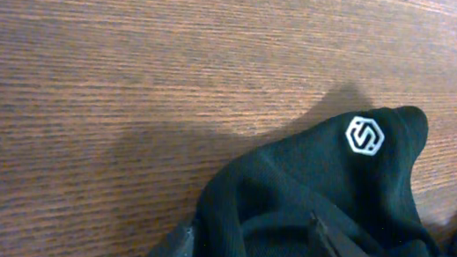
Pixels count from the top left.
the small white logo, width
Probably around 1.8 centimeters.
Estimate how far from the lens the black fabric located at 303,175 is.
Roughly 12.4 centimeters.
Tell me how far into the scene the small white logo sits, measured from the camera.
Its depth is about 13.3 centimeters.
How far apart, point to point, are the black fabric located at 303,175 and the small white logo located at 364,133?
About 3.6 centimeters, straight-line.
